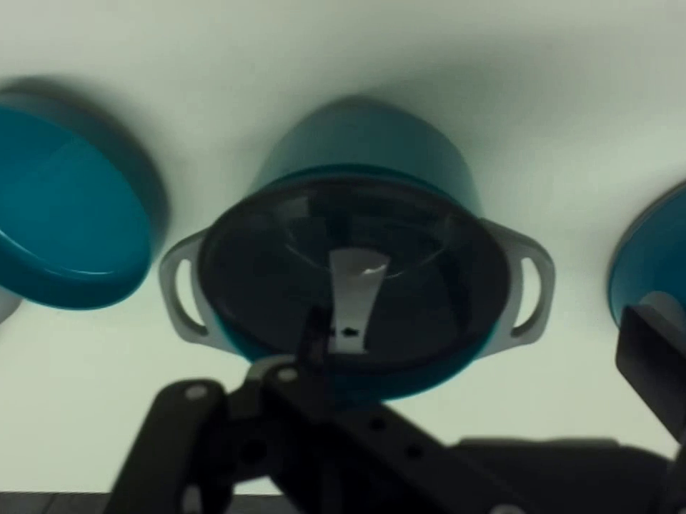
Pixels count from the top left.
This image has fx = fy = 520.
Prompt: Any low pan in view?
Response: yes

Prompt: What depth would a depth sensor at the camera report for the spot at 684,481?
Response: 7.3 cm

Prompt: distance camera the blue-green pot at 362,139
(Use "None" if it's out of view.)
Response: 19.4 cm

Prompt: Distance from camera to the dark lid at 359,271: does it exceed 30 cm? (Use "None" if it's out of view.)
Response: no

